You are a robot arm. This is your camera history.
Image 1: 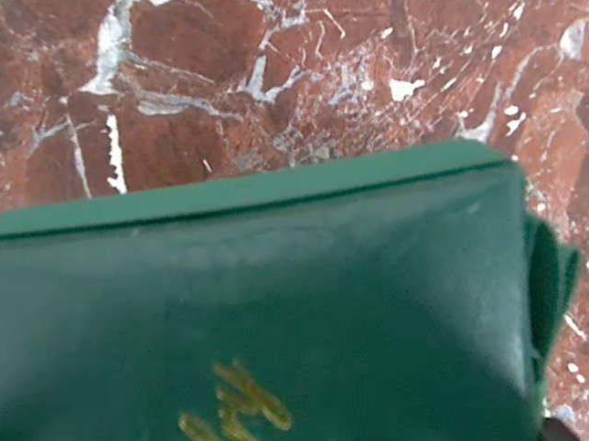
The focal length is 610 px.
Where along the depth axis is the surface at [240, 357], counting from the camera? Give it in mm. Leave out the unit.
87
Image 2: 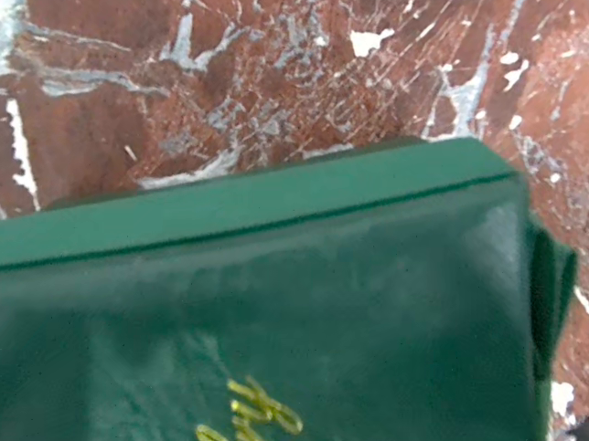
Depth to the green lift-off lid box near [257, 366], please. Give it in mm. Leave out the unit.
91
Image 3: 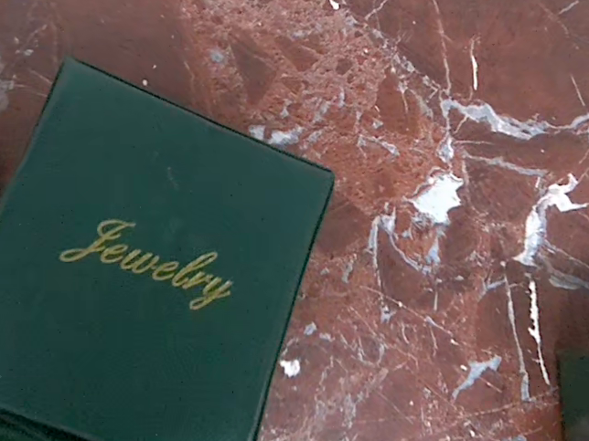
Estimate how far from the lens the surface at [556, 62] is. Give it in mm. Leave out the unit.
254
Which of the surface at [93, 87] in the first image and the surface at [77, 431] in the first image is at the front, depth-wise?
surface at [77, 431] in the first image
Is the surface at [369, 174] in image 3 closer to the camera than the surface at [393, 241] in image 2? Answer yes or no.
No
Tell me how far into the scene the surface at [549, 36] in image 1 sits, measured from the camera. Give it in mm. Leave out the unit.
171
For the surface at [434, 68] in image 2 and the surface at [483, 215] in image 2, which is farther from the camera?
surface at [434, 68] in image 2
